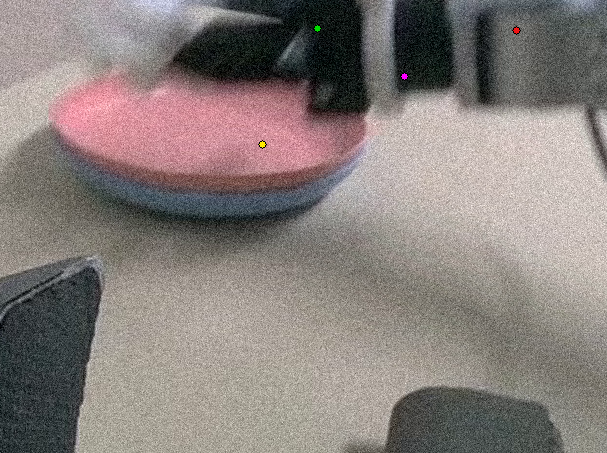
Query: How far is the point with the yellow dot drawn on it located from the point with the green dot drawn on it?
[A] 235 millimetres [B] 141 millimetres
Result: B
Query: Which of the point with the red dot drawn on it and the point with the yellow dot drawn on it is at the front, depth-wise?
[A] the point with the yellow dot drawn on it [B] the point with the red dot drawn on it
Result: B
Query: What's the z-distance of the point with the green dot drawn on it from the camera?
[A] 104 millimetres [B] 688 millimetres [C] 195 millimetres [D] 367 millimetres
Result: D
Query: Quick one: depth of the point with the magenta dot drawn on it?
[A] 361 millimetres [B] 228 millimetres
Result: A
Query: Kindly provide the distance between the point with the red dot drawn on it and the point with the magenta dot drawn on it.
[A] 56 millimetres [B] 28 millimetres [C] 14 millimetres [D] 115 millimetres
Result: A
